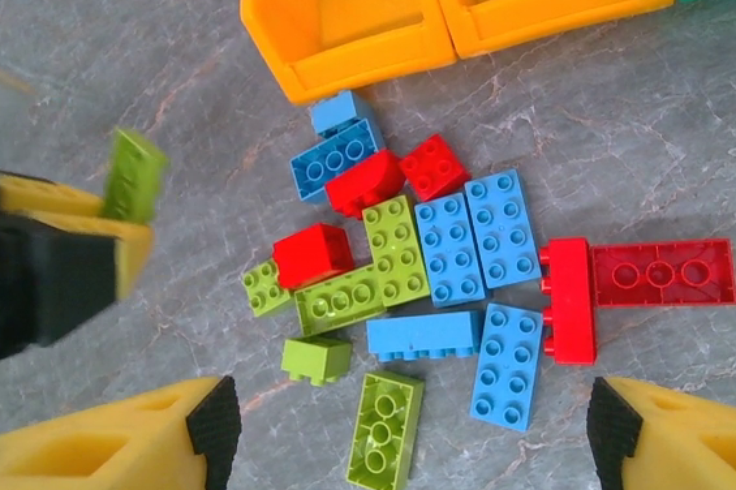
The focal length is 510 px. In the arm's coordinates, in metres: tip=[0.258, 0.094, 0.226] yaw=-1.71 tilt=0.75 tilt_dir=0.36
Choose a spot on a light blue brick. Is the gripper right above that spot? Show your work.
Light blue brick: pixel (511, 348)
Going straight down, the gripper lands at: (559, 340)
Gap right in the picture ≈ -0.027 m
Gap up in the picture ≈ -0.006 m
Picture right, in the arm's axes = (cos(yaw), sin(yaw)) = (cos(-1.71), sin(-1.71)) = (-0.139, -0.990)
Picture up, in the arm's axes = (-sin(yaw), cos(yaw)) = (0.990, -0.139)
Move = gap right × picture right + gap up × picture up = -0.027 × (-0.139, -0.990) + (-0.006) × (0.990, -0.139) = (-0.002, 0.028) m
Target = tip + move = (0.258, 0.094) + (-0.002, 0.028) = (0.256, 0.122) m
Length of the move = √((-0.002)² + 0.028²) = 0.028 m
Lined up (within 0.02 m)? 0.028 ≥ 0.02, so no
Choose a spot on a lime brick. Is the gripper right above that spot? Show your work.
Lime brick: pixel (392, 398)
Going straight down, the gripper lands at: (559, 340)
Gap right in the picture ≈ -0.097 m
Gap up in the picture ≈ -0.036 m
Picture right, in the arm's axes = (cos(yaw), sin(yaw)) = (cos(-1.71), sin(-1.71)) = (-0.139, -0.990)
Picture up, in the arm's axes = (-sin(yaw), cos(yaw)) = (0.990, -0.139)
Move = gap right × picture right + gap up × picture up = -0.097 × (-0.139, -0.990) + (-0.036) × (0.990, -0.139) = (-0.022, 0.101) m
Target = tip + move = (0.258, 0.094) + (-0.022, 0.101) = (0.236, 0.195) m
Length of the move = √((-0.022)² + 0.101²) = 0.103 m
Lined up (within 0.02 m)? 0.103 ≥ 0.02, so no
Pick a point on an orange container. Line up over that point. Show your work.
Orange container: pixel (334, 26)
Going straight down, the gripper lands at: (559, 340)
Gap right in the picture ≈ -0.154 m
Gap up in the picture ≈ 0.221 m
Picture right, in the arm's axes = (cos(yaw), sin(yaw)) = (cos(-1.71), sin(-1.71)) = (-0.139, -0.990)
Picture up, in the arm's axes = (-sin(yaw), cos(yaw)) = (0.990, -0.139)
Move = gap right × picture right + gap up × picture up = -0.154 × (-0.139, -0.990) + 0.221 × (0.990, -0.139) = (0.240, 0.122) m
Target = tip + move = (0.258, 0.094) + (0.240, 0.122) = (0.498, 0.216) m
Length of the move = √(0.240² + 0.122²) = 0.269 m
Already lined up (within 0.02 m)? 0.269 ≥ 0.02, so no
